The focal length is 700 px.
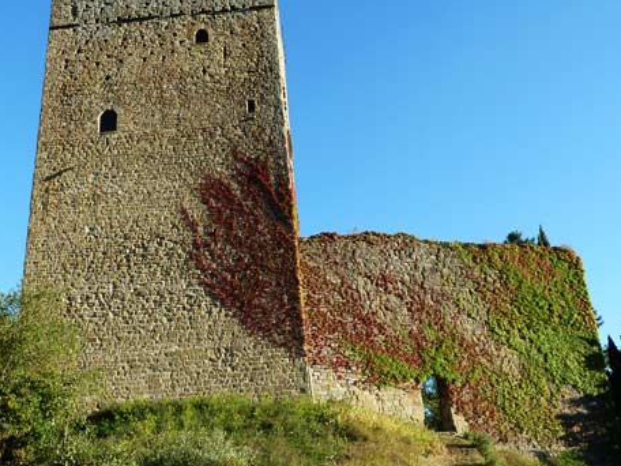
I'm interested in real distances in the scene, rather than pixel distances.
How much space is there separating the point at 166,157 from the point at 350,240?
5211 millimetres

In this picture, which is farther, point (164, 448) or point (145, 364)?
point (145, 364)

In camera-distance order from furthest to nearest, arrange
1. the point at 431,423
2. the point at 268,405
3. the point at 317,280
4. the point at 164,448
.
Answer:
1. the point at 431,423
2. the point at 317,280
3. the point at 268,405
4. the point at 164,448

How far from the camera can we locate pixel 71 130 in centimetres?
1811

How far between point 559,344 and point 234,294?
901 cm

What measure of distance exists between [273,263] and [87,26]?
8802mm

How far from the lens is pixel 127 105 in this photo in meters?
18.3

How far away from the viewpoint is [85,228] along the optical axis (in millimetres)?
17107

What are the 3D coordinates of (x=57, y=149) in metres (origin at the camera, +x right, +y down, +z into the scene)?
(-6.58, -2.18, 17.96)

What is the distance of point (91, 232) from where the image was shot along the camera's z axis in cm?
1705

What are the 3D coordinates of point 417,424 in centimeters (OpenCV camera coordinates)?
(246, 442, 1635)

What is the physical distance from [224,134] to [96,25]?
5.14m

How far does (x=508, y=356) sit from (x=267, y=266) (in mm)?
6886

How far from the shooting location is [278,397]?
598 inches

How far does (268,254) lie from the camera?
54.5 ft

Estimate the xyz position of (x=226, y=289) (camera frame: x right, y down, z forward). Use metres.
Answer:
(-1.95, 1.31, 16.23)

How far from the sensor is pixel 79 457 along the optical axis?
1149 cm

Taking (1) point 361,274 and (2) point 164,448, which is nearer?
(2) point 164,448

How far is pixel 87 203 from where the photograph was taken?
56.9ft

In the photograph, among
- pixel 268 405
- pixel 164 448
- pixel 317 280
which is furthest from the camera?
pixel 317 280

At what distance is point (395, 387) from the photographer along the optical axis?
1682 centimetres

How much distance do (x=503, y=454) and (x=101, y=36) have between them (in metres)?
14.7

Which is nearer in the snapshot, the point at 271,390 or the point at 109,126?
the point at 271,390
